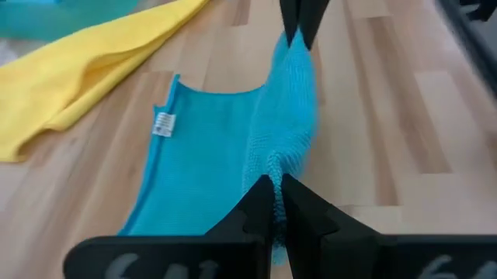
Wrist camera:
width (the small white label at (162, 123))	2.2 centimetres
range to the small white label at (162, 123)	26.5 centimetres
